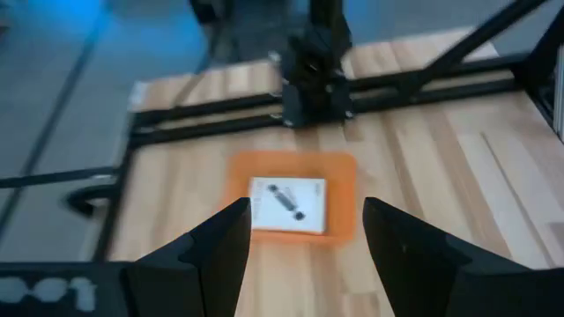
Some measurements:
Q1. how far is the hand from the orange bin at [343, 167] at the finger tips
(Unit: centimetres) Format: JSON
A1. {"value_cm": 36.5}

